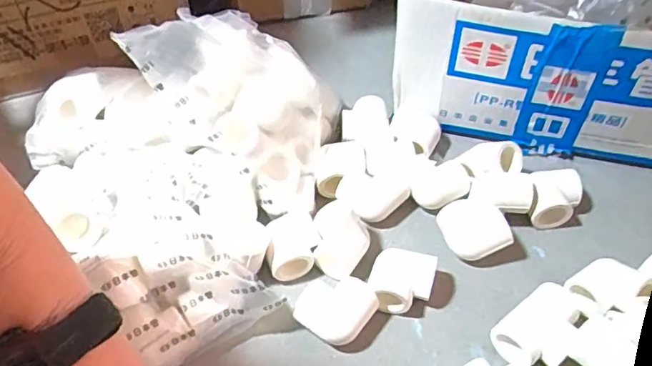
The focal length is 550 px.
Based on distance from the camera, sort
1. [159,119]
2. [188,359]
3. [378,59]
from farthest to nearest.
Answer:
[378,59], [159,119], [188,359]

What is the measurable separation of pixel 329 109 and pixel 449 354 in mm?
275

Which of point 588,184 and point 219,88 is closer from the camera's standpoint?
point 219,88

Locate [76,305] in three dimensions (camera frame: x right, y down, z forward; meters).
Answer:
(-0.135, 0.066, 0.298)

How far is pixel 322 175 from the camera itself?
51.0 cm

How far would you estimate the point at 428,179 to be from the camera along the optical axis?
1.690ft

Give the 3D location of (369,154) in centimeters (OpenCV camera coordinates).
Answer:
(4.2, -2.8, 53.8)

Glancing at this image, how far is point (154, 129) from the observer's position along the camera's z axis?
0.51 meters

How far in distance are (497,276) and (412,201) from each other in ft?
0.33

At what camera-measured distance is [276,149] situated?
0.49m

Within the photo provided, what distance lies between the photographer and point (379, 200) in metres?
0.50

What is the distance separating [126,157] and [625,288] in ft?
1.45

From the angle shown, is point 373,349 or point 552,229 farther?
point 552,229

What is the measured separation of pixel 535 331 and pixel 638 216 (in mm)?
185

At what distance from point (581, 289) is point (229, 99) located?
0.32 m

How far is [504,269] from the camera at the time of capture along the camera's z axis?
47.8 centimetres

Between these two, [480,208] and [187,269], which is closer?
[187,269]

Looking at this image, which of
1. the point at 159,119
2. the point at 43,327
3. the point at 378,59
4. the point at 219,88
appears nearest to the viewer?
the point at 43,327

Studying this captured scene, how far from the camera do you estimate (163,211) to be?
42.2cm

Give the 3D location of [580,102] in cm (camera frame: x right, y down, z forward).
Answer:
(23.6, -7.5, 51.1)

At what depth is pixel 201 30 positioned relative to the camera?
0.48 meters

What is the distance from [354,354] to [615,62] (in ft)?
1.07

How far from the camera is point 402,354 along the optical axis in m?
0.42
